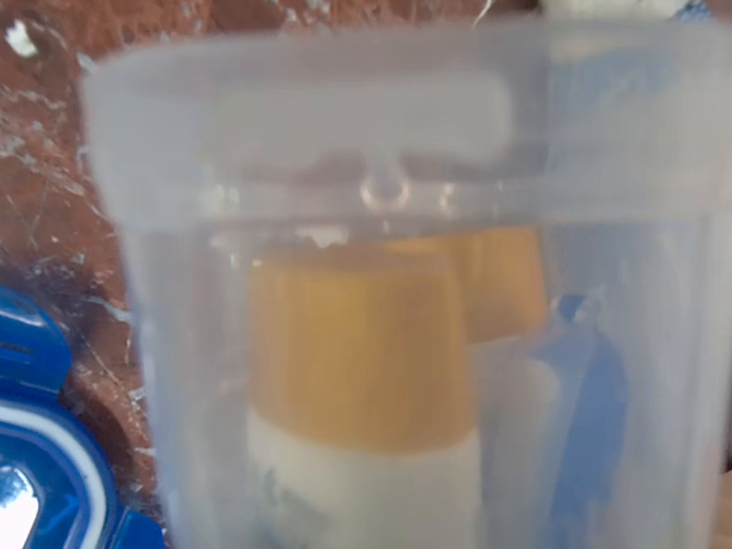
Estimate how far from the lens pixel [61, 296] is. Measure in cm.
Somewhere near 14.1cm.
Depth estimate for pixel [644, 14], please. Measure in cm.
I'd estimate 19.3cm.
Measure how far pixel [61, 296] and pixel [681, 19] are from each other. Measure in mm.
approx 241mm
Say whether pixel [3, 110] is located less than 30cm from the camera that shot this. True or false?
True
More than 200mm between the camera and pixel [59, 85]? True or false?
False
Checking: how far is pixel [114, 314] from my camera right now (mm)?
Somewhere near 145mm.
